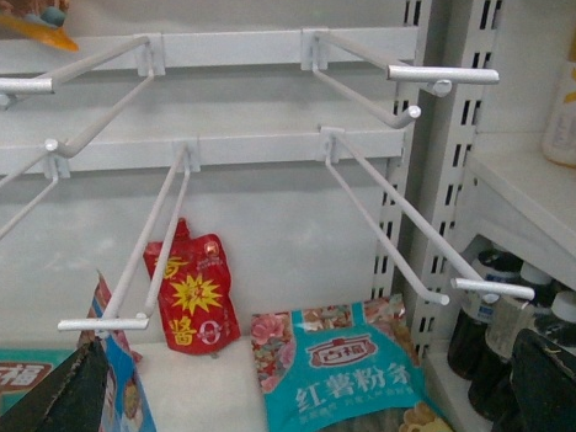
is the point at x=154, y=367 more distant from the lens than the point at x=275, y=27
Yes.

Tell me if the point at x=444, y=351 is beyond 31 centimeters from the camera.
Yes.

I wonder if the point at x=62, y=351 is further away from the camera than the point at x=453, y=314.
No.

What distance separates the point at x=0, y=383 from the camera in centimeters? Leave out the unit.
47.8

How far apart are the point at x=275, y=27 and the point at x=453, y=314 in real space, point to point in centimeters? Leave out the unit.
44.0

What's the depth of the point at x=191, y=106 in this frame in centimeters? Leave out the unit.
49.2

